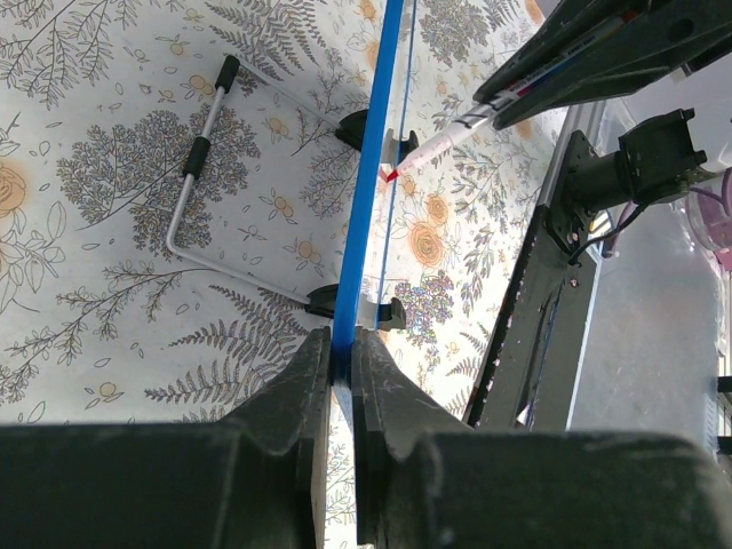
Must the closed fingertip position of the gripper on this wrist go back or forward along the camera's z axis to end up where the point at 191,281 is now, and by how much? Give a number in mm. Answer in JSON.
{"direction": "forward", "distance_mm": 142}

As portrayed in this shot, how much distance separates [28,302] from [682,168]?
574mm

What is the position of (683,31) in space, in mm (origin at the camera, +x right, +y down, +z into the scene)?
(117, -89, 183)

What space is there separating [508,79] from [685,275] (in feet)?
2.602

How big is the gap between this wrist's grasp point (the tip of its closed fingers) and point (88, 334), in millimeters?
171

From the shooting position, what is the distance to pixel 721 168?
49.4 cm

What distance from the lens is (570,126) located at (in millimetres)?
678

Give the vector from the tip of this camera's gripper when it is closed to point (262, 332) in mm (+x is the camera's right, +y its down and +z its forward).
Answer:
(-61, 17, 165)

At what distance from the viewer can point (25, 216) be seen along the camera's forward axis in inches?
9.56

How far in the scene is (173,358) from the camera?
274mm

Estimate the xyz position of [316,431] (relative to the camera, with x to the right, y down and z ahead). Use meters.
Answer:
(-0.008, 0.025, 0.076)

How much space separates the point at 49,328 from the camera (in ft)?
0.783

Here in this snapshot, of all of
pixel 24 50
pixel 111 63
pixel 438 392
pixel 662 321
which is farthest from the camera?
pixel 662 321

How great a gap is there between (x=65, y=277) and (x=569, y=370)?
48.1cm

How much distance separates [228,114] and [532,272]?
355mm

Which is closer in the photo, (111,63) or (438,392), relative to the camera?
(111,63)

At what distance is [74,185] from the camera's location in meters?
0.261

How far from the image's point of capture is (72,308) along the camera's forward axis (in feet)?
0.812

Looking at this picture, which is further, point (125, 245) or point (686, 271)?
point (686, 271)

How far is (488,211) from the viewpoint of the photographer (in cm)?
51.0

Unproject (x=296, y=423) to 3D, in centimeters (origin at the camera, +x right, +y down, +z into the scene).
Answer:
(-1.1, 2.3, 7.6)

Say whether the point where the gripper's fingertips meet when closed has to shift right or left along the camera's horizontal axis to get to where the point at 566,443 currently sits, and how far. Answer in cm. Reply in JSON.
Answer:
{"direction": "right", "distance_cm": 1.9}

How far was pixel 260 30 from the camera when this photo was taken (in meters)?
0.369

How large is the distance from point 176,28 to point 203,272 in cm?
16.7

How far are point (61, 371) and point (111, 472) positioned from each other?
0.818 feet

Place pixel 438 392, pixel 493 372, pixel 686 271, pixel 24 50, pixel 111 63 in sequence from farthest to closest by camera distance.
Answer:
pixel 686 271 > pixel 493 372 > pixel 438 392 > pixel 111 63 > pixel 24 50

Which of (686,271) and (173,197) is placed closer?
(173,197)
